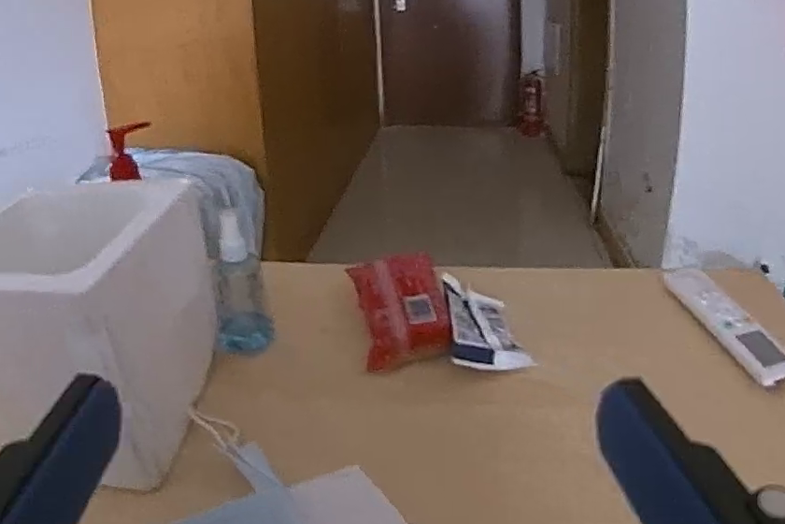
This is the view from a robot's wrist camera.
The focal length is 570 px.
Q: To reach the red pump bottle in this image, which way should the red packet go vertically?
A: Up.
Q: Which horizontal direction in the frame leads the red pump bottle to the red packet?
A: Right.
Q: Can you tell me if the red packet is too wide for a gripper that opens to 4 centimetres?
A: Yes.
